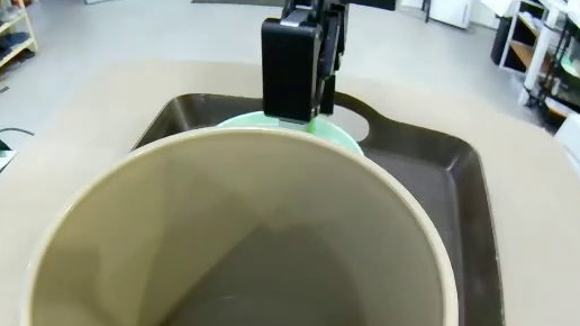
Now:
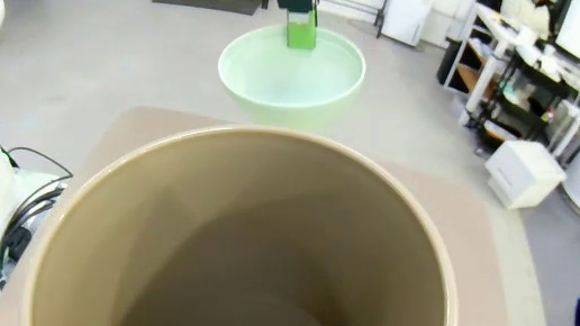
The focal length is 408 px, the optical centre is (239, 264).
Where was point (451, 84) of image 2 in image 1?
[506, 64]
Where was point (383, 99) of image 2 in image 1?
[438, 81]
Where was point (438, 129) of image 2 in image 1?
[498, 110]
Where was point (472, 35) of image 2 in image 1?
[522, 9]
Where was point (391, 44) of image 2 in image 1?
[441, 28]
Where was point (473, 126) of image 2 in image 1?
[534, 104]
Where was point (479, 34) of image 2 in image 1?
[528, 7]
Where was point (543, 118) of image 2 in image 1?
out of view
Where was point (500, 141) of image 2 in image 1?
[563, 118]
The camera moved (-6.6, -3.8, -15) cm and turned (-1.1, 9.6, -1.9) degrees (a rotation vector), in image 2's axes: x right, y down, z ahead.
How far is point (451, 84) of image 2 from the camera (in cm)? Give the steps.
In image 1: (506, 64)
Lens distortion: too large to triangulate
Estimated depth ≈ 265.5 cm
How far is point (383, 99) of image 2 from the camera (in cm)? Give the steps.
In image 1: (438, 81)
Lens distortion: too large to triangulate
Estimated depth ≈ 239.3 cm
